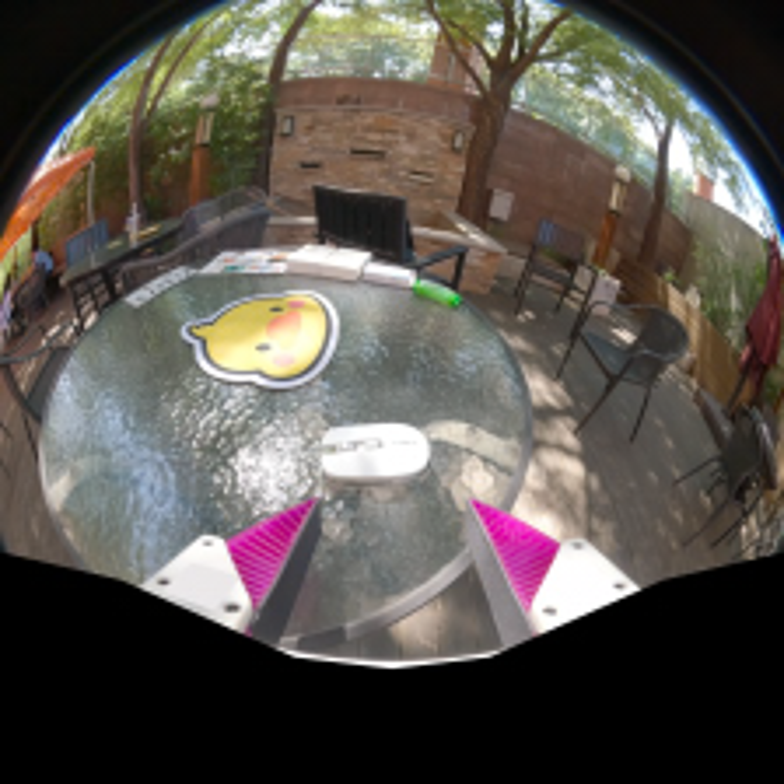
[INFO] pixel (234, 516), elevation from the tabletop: 0.0 cm
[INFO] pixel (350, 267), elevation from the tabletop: 2.6 cm
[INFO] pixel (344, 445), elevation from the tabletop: 1.6 cm
